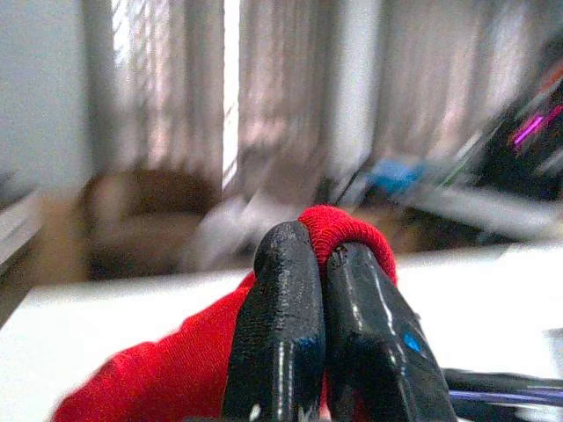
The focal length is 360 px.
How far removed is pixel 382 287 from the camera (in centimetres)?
6.7

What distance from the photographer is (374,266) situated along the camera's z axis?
0.073 m

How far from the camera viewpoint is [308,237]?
8.2 centimetres

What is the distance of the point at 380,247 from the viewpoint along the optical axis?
0.272ft

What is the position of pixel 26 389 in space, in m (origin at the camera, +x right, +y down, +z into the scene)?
(-0.273, 0.189, 0.384)

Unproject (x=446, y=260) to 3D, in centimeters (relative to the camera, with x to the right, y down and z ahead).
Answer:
(38.6, 11.2, 84.0)

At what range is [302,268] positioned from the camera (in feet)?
0.229

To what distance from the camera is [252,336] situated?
0.198 feet

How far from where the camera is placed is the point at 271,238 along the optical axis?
8.1 cm

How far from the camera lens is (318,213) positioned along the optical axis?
0.295 feet

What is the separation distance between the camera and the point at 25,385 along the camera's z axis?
0.390m

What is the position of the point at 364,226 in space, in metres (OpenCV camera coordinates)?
(0.019, 0.003, 0.085)
